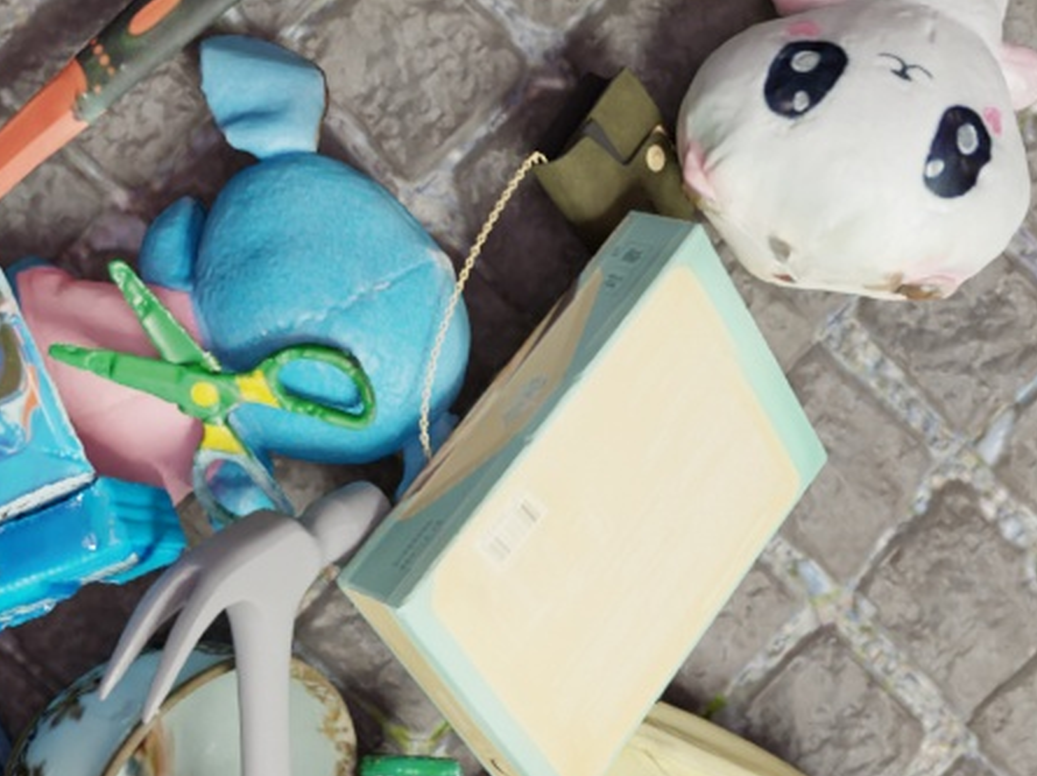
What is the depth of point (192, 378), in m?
0.80
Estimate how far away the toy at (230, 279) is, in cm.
85.1
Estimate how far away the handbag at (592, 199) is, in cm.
83.6
